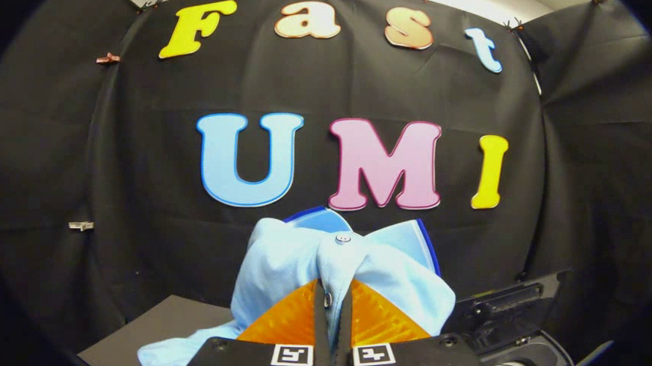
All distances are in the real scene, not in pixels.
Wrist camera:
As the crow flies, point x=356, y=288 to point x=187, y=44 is 95 cm.
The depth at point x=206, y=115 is 67 cm.
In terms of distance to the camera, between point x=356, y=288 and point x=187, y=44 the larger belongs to point x=187, y=44.
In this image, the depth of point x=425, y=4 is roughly 73 cm.
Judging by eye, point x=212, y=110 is 67 cm from the camera.
